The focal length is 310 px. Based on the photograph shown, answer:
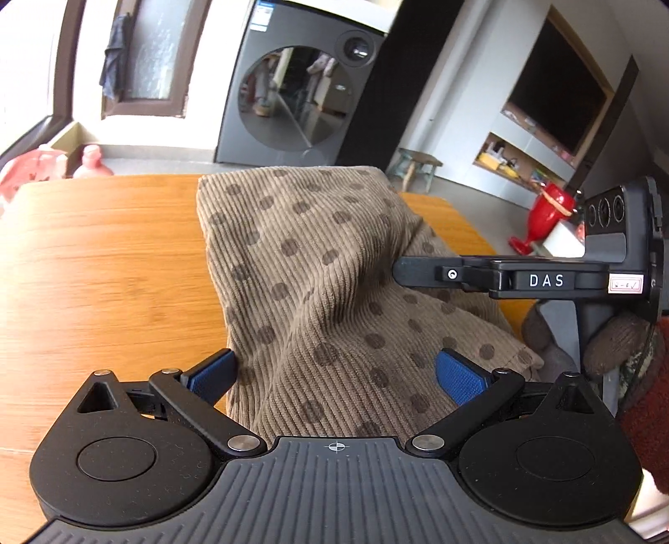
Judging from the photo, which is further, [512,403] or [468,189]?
[468,189]

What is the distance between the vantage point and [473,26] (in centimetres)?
144.0

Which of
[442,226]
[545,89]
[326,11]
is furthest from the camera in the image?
[545,89]

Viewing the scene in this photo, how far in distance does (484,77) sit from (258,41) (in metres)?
1.743

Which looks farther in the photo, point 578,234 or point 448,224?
point 578,234

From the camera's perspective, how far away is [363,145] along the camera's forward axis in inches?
64.06

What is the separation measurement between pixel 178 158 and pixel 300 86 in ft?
2.340

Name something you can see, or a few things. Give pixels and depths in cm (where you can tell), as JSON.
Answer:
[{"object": "brown dotted garment", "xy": [318, 268]}, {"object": "wooden table", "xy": [105, 268], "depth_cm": 18.5}]

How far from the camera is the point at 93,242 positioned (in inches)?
7.70

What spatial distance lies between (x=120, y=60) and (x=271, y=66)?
728mm

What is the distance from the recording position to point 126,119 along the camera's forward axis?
115.8 centimetres

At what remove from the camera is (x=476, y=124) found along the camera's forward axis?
7.019 feet

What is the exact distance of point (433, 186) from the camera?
2210 mm

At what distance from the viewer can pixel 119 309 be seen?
169mm

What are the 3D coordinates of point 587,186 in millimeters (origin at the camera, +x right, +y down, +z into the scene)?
(3251, -1151, 2960)

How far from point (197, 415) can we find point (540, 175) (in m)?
3.631

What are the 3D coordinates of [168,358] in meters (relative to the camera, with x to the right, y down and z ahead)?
(-0.099, 0.049, 0.162)

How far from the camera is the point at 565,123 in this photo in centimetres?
225.1
